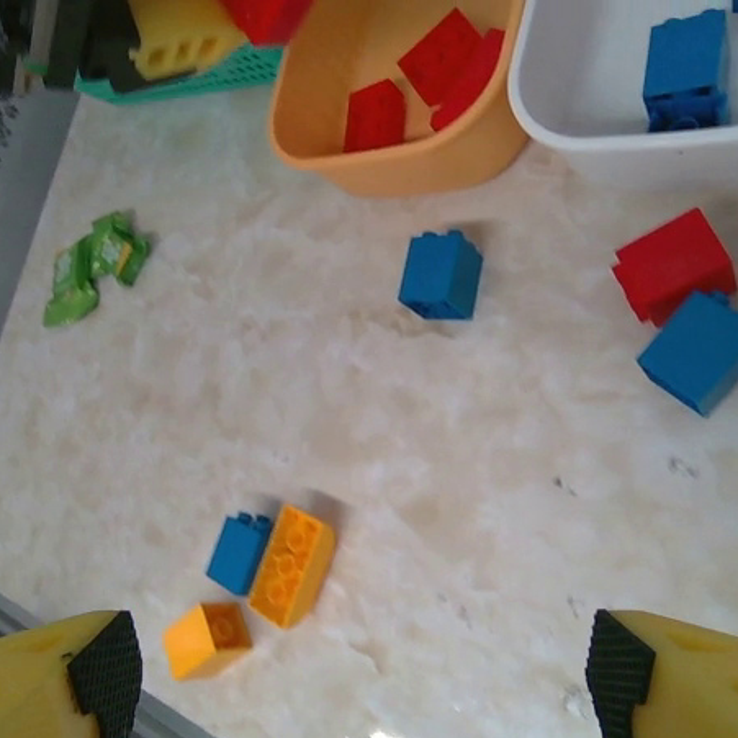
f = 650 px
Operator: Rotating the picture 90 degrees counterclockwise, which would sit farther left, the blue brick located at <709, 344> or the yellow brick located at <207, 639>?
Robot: the blue brick
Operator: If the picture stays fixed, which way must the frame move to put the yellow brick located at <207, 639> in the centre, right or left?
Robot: left
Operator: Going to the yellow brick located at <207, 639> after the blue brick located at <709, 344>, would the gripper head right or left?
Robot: left
